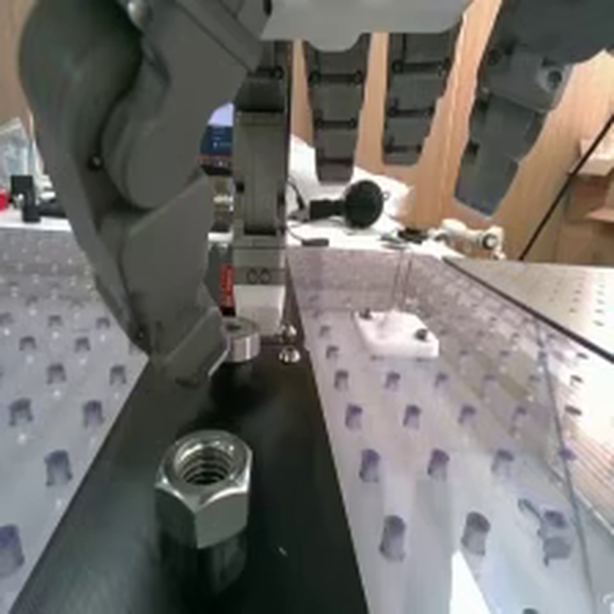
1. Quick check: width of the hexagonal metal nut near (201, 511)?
1.8 centimetres
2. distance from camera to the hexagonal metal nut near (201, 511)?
6.9 centimetres
